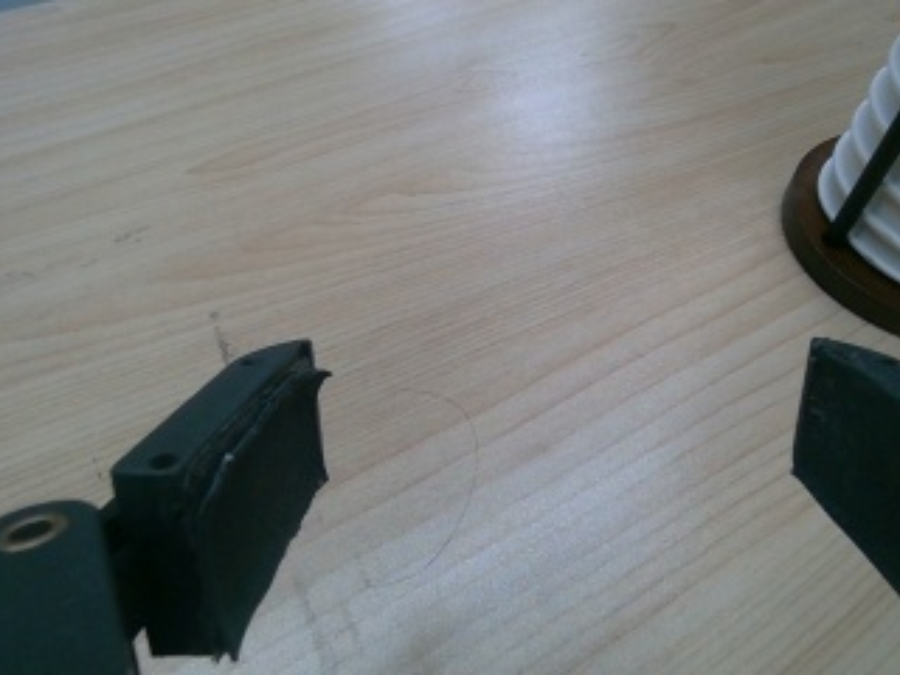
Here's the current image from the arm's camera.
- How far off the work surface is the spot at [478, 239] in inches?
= 0.0
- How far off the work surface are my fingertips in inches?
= 2.8
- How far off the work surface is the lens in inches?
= 6.6
